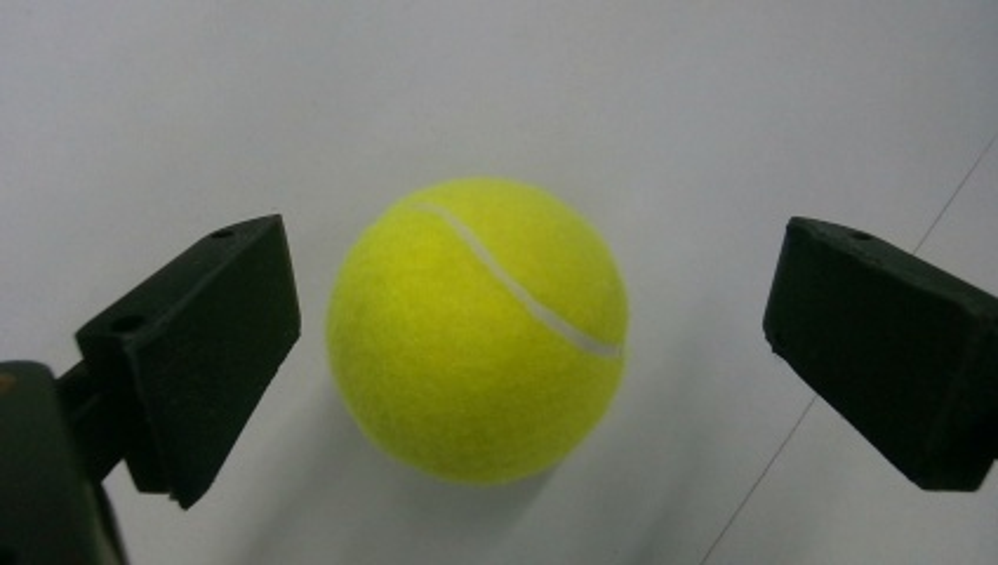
Please work out how wide the yellow tennis ball is.
a: 6.0 cm
b: 3.9 cm
=> a
